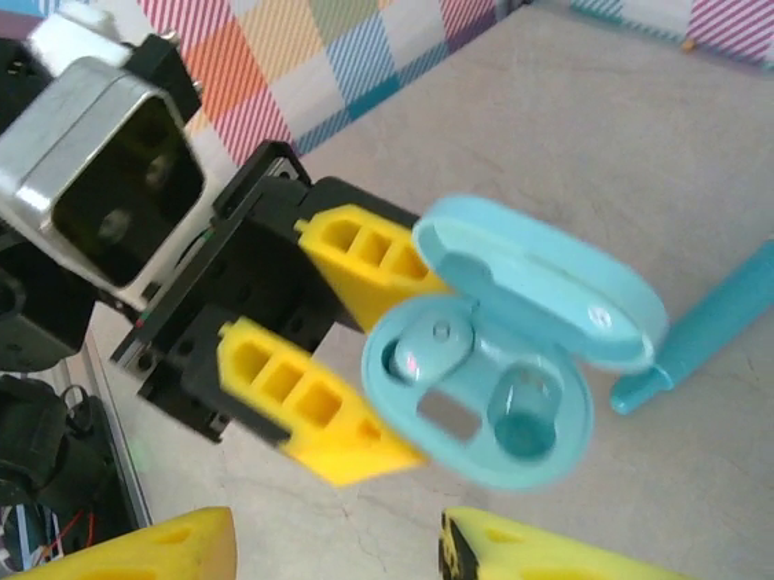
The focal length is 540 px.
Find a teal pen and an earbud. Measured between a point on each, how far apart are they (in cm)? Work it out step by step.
Teal pen: at (741, 298), depth ≈ 37.1 cm
Earbud: at (436, 344), depth ≈ 13.6 cm
Offset in the image plane ≈ 26.1 cm
Depth offset = 37.1 − 13.6 = 23.5 cm
Total distance = √(offset in the image plane² + depth offset²) = √(26.1² + 23.5²) = 35.1 cm
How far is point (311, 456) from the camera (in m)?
0.143
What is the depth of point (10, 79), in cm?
18.0
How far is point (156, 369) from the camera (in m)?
0.181
